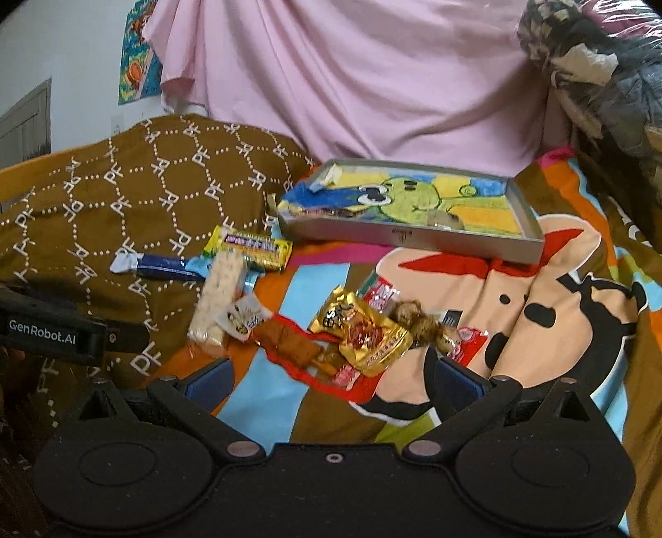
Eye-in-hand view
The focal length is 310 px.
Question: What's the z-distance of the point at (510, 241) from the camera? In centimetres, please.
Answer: 32.2

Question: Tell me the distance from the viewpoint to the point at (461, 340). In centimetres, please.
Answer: 28.2

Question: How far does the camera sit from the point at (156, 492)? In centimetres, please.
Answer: 3.7

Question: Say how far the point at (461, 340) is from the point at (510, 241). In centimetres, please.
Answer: 14.2

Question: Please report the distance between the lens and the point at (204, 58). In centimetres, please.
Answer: 54.4

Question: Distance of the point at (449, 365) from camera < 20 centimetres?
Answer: Yes.

